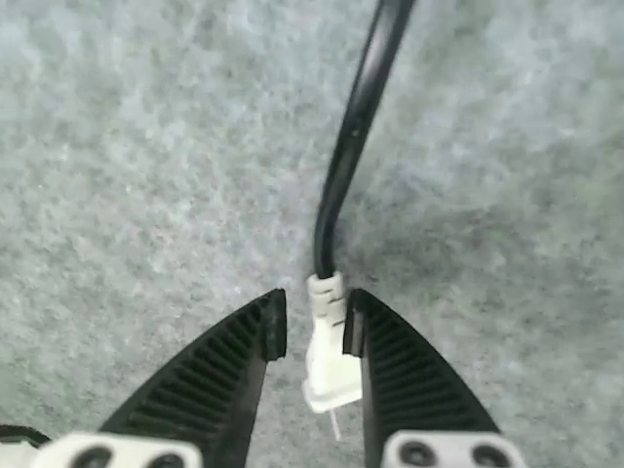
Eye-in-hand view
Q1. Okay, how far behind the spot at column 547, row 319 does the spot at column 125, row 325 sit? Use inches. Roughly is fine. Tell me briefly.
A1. Depth difference is 1 inch.

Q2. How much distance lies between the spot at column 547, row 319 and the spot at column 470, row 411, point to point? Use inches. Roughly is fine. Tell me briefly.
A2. Somewhere around 2 inches.

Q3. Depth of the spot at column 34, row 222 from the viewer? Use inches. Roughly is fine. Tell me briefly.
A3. 5 inches.

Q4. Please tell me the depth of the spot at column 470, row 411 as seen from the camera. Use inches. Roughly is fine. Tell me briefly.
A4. 3 inches or so.

